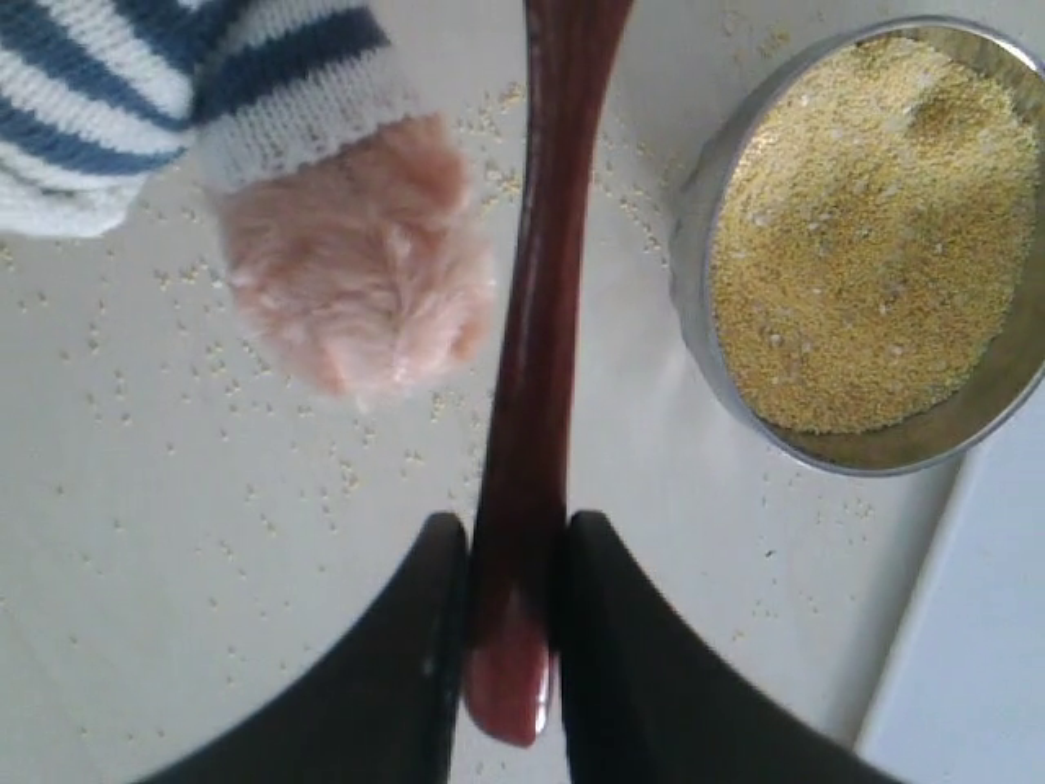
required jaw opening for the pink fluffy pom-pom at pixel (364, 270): 44 mm
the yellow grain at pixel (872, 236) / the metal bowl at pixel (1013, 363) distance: 63 mm
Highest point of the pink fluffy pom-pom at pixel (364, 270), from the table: 135 mm
